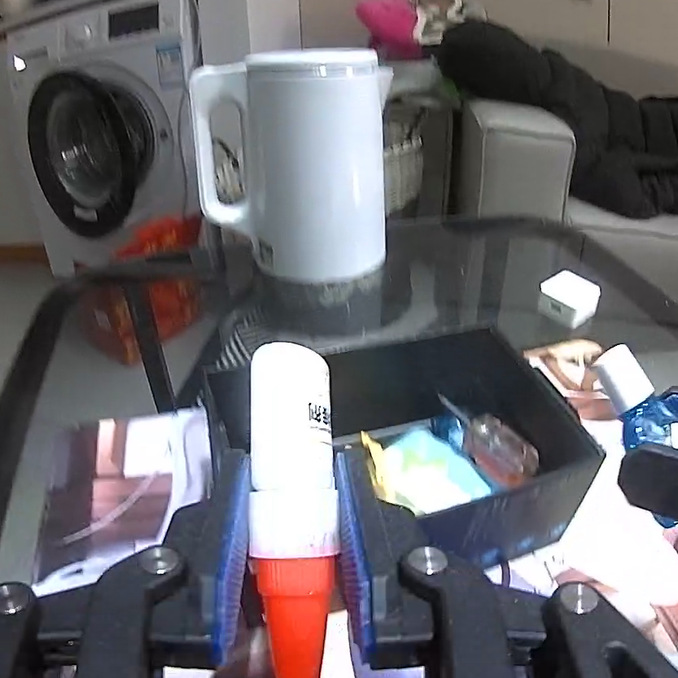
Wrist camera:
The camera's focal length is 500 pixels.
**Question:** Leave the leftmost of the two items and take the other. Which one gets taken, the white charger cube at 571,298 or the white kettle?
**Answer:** The white charger cube.

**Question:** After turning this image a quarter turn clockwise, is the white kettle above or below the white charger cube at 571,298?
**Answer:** Above.

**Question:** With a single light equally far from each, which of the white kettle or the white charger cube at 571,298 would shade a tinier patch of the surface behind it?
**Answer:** The white charger cube.

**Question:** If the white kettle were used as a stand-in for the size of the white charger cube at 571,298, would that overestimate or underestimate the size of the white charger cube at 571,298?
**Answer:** Overestimate.

